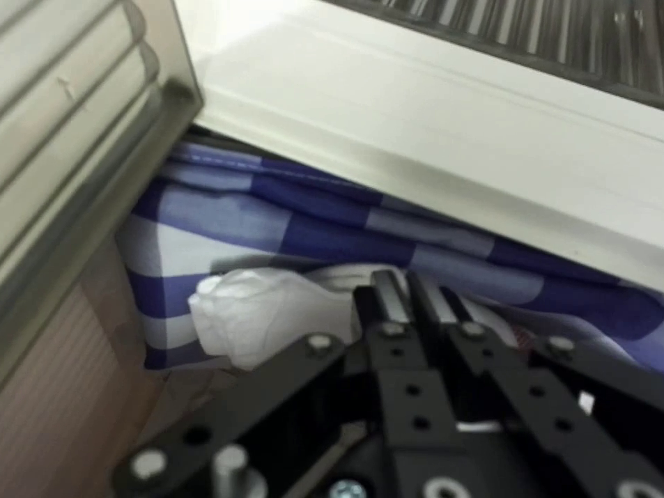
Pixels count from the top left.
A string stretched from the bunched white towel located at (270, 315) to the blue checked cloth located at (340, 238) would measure 1.6 in.
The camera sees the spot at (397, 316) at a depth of 5.4 in.
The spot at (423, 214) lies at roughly 7.0 in from the camera.
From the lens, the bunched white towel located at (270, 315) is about 7.6 in away.
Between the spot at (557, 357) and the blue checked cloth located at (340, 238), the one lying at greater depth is the blue checked cloth located at (340, 238).
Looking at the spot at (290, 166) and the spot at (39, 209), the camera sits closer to the spot at (39, 209).
